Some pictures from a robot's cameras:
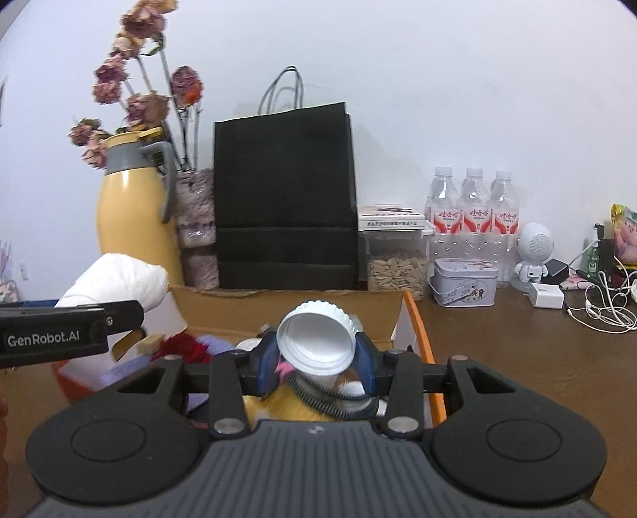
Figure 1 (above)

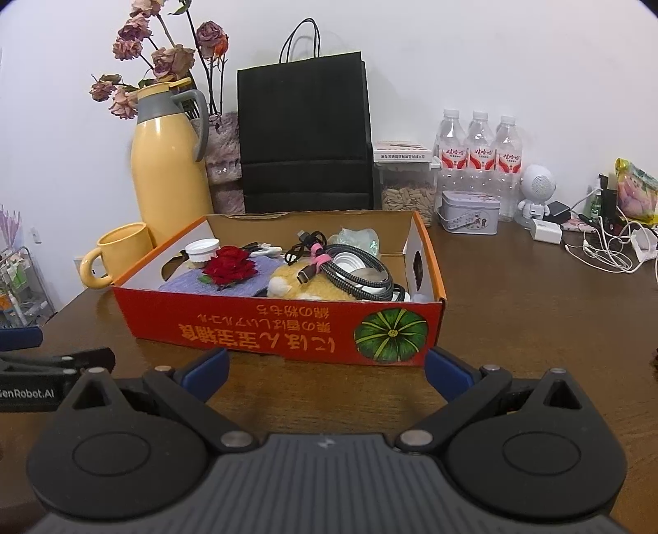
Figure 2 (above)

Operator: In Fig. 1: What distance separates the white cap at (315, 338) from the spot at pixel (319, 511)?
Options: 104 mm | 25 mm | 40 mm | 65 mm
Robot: 104 mm
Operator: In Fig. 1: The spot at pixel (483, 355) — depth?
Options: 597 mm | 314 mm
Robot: 314 mm
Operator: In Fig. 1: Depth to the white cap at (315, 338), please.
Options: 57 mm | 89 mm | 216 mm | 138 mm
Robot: 138 mm
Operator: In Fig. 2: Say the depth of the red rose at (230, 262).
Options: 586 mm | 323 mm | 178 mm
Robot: 323 mm
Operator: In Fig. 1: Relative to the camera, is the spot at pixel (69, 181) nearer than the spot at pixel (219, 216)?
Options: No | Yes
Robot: No
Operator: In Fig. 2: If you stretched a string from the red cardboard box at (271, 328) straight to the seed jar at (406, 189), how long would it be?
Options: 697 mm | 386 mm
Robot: 386 mm
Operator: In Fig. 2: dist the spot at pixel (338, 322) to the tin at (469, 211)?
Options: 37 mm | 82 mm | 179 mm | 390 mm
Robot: 390 mm
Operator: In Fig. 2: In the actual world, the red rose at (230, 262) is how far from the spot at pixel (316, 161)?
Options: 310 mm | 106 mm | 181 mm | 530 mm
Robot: 310 mm
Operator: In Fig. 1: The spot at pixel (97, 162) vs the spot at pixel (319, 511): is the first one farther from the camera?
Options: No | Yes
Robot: Yes
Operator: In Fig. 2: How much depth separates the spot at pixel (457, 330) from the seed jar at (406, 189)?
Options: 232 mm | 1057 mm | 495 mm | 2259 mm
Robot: 232 mm
